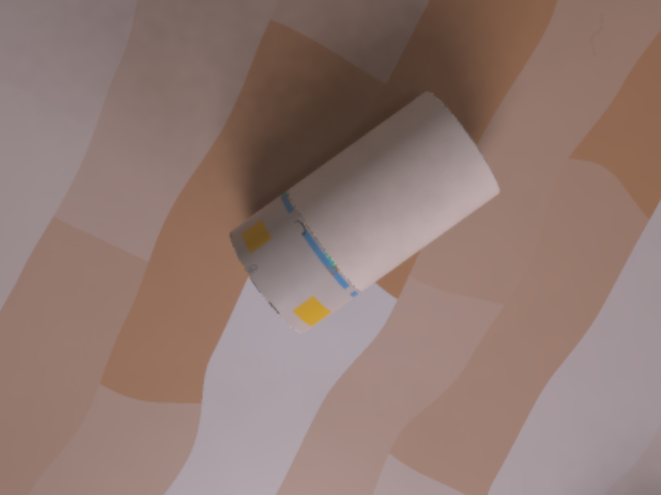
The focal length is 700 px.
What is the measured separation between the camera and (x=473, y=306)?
0.541 ft

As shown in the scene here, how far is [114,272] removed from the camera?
159 mm

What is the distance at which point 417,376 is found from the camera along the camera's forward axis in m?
0.168

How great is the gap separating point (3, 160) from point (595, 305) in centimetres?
13.7

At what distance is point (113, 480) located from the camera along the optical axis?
0.170 metres

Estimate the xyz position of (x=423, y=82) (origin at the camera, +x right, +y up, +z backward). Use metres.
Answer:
(0.021, 0.037, -0.153)

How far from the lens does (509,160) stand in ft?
0.517

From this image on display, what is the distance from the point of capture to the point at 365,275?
0.454 ft

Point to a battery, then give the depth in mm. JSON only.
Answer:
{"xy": [364, 213], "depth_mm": 133}

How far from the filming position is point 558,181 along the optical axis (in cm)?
15.9

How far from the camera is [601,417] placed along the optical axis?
0.568ft

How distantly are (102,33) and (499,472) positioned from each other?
13.7 centimetres

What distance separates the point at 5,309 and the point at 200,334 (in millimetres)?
42

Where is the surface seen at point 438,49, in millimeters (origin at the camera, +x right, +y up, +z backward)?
(24, 44, -151)
